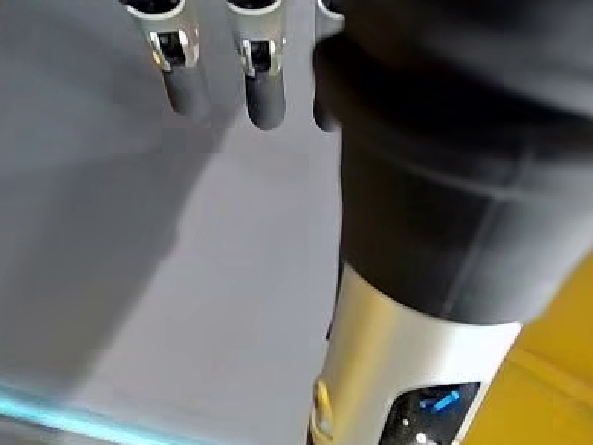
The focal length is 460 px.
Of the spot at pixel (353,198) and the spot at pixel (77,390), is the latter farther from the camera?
yep
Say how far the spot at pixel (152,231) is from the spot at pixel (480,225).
about 73.6 centimetres
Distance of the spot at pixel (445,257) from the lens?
about 8.5 centimetres
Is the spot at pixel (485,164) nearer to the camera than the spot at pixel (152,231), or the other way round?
the spot at pixel (485,164)
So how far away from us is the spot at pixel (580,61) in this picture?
about 8.5 centimetres
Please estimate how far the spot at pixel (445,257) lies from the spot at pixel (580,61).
about 4.4 centimetres
